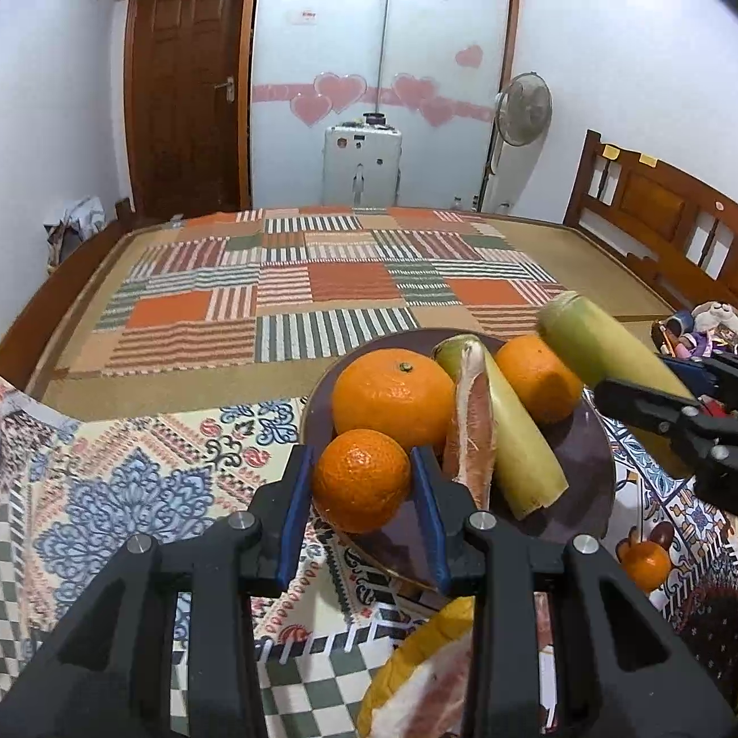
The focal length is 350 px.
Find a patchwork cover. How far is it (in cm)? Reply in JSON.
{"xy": [307, 284], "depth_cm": 70.6}
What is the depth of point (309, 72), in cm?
132.9
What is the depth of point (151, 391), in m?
0.46
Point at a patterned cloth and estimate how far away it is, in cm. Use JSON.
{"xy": [108, 500], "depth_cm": 15.9}
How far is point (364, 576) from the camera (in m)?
0.15
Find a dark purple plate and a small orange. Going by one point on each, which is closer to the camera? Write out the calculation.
Dark purple plate: at (585, 455), depth ≈ 18.6 cm
Small orange: at (362, 480), depth ≈ 10.5 cm
Comparison: 10.5 < 18.6
Answer: small orange
